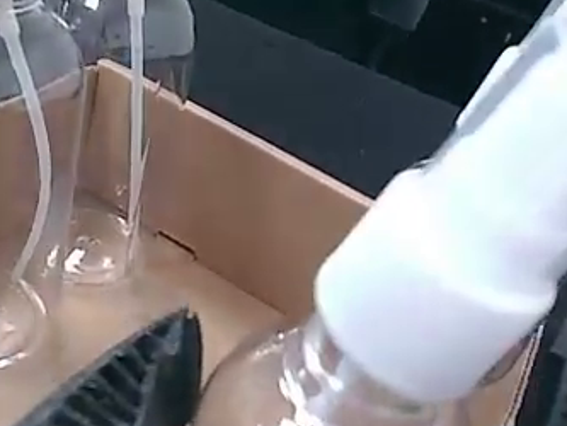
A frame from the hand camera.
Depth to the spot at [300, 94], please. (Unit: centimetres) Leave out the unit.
35.0
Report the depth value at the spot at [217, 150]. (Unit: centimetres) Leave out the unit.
22.8
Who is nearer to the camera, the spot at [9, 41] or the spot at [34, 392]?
spot at [9, 41]
